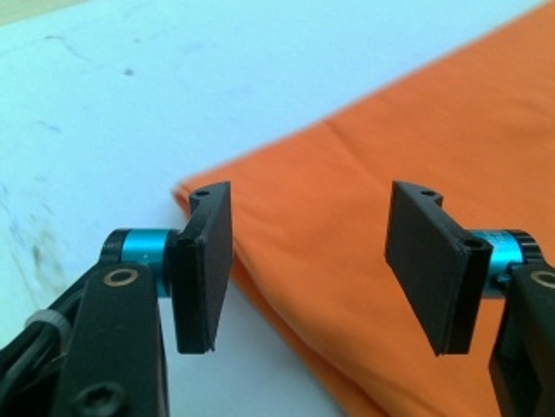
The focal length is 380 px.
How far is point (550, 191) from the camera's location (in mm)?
194

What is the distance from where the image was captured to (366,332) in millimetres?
151

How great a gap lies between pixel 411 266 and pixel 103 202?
0.488 feet

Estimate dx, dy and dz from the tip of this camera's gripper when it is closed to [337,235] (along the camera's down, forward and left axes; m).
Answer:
(0.006, 0.062, -0.018)

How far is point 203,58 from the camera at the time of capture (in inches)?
9.69

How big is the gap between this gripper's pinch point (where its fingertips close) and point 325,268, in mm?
58

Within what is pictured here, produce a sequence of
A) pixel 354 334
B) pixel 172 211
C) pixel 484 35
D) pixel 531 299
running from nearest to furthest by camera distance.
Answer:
pixel 531 299, pixel 354 334, pixel 172 211, pixel 484 35

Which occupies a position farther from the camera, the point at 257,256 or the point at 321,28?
the point at 321,28

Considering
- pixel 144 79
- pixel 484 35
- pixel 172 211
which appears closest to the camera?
pixel 172 211

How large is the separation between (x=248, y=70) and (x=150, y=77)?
62mm

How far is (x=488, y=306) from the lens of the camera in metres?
0.162

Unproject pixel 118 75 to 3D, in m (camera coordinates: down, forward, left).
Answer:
(-0.083, 0.233, 0.099)

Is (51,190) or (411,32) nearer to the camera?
(51,190)

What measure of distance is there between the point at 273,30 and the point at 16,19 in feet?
0.591

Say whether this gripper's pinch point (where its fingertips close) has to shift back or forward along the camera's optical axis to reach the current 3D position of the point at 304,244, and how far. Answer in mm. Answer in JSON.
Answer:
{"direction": "forward", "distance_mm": 59}

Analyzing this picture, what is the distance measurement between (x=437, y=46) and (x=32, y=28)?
0.929 ft

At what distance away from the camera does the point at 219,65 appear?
24.3 cm

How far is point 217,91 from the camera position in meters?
0.230

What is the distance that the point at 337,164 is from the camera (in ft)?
0.653

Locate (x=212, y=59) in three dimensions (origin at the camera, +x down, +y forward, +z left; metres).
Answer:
(-0.097, 0.246, 0.043)

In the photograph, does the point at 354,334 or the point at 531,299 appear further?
the point at 354,334

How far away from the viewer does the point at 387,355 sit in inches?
5.79

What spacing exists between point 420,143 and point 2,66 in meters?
0.258

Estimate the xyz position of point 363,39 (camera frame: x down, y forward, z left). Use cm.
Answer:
(-12.1, 26.8, -6.2)

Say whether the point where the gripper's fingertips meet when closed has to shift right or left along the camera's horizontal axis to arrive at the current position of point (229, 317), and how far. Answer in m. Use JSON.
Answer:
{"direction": "left", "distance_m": 0.030}

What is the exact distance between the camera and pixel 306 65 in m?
0.248

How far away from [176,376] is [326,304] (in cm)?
6.5
